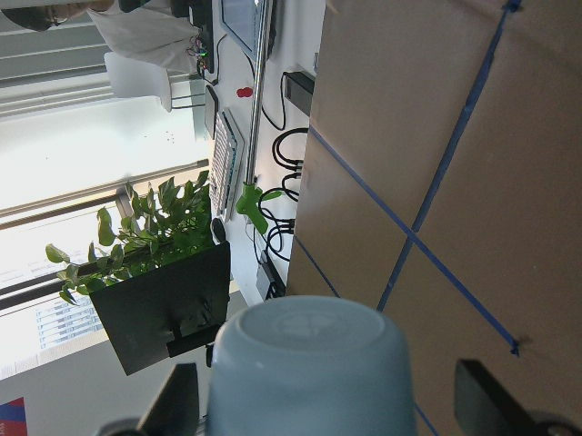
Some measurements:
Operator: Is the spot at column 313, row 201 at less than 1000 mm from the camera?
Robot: yes
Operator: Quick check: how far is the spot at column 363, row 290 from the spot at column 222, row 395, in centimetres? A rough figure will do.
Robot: about 53 cm
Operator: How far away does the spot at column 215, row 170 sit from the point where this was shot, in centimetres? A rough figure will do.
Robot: about 133 cm
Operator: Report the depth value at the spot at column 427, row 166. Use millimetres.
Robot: about 439 mm
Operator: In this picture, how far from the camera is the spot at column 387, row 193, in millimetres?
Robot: about 511 mm
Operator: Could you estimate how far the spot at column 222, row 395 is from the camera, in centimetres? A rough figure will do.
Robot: about 12 cm
